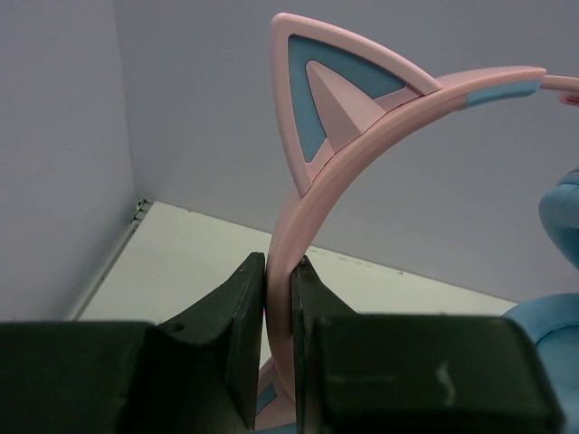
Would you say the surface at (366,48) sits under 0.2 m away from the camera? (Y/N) Y.
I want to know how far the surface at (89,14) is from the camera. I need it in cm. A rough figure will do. 52 cm, roughly.
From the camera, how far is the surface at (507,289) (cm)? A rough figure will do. I'd estimate 89 cm.
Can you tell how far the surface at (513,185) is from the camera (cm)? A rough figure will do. Its depth is about 67 cm.
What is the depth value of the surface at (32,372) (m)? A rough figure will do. The camera is 0.03 m from the surface at (32,372).
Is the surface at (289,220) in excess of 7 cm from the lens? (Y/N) Y.
